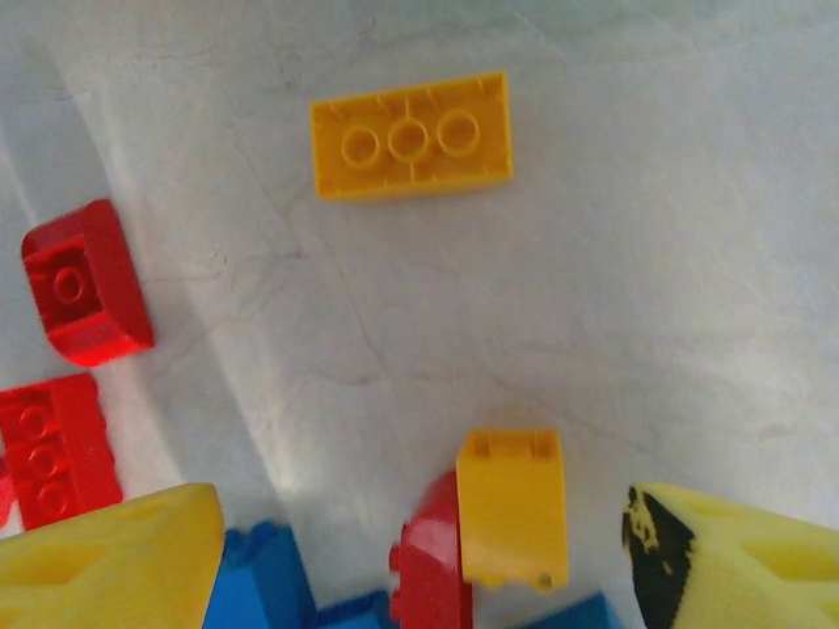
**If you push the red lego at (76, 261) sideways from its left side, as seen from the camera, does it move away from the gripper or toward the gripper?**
toward the gripper

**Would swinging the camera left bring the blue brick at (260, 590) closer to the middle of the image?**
yes

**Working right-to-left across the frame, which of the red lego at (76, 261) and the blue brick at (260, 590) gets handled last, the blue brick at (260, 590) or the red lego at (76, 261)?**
the red lego

